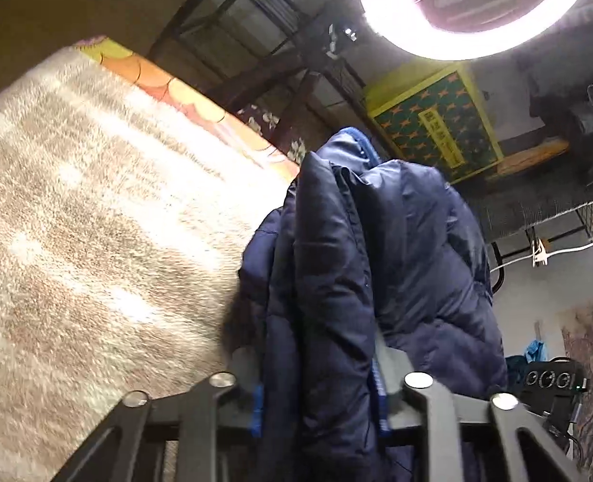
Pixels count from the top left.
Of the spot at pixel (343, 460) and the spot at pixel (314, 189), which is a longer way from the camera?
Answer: the spot at pixel (314, 189)
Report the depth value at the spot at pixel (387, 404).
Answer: 7.6 centimeters
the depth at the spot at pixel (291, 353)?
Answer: 9.8 centimeters
